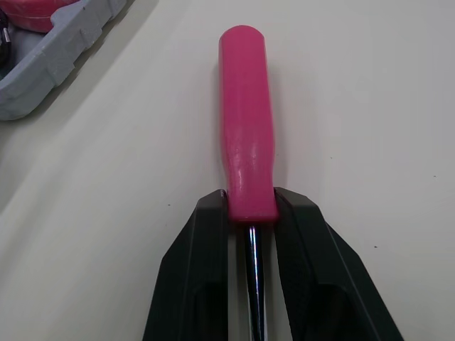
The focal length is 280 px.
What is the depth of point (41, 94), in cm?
11.4
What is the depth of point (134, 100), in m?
0.12
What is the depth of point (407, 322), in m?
0.08
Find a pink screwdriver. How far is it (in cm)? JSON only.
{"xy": [245, 121], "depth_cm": 9.6}
